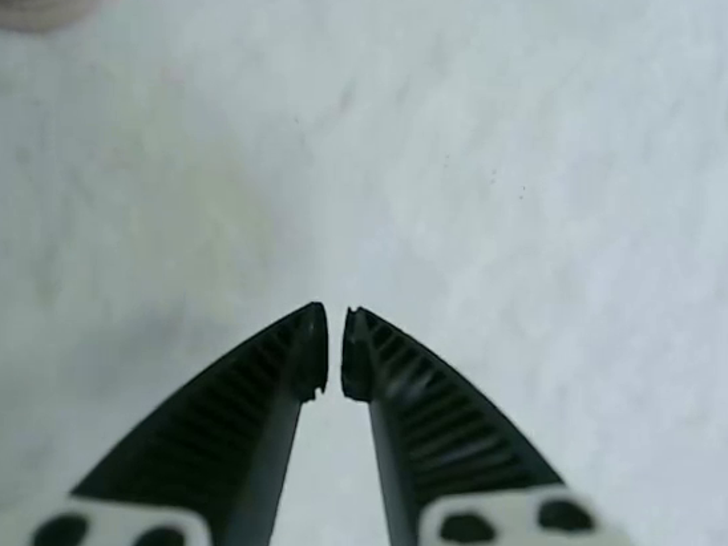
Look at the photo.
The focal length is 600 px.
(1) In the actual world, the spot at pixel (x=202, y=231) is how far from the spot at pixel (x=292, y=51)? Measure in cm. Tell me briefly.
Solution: Just about 5.4 centimeters.
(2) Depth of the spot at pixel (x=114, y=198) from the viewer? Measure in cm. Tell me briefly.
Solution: Approximately 14.5 centimeters.
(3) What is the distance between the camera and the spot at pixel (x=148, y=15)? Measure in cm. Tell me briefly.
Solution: Close to 14.9 centimeters.
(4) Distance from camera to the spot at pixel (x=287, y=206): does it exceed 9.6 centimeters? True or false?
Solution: true
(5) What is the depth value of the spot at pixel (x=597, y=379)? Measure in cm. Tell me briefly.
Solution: Looks like 18.4 centimeters.
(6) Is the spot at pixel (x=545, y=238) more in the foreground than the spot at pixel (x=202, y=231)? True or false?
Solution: false
